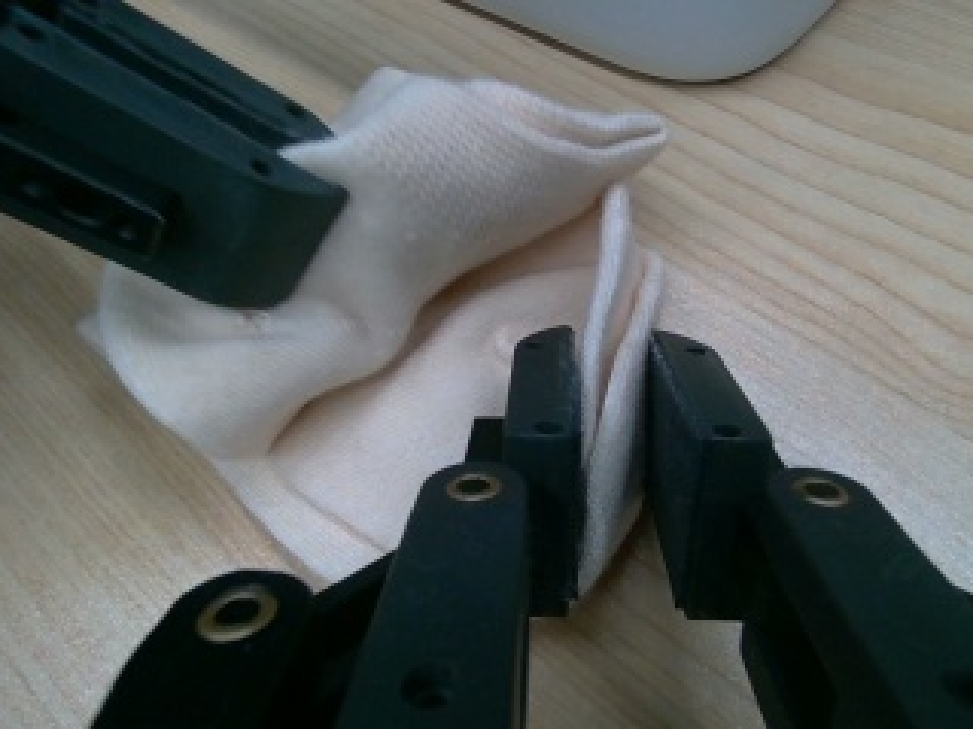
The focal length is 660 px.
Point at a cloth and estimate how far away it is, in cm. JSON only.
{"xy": [326, 390], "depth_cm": 9.9}
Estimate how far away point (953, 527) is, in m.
0.101
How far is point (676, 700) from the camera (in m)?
0.093
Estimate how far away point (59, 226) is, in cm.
8.1
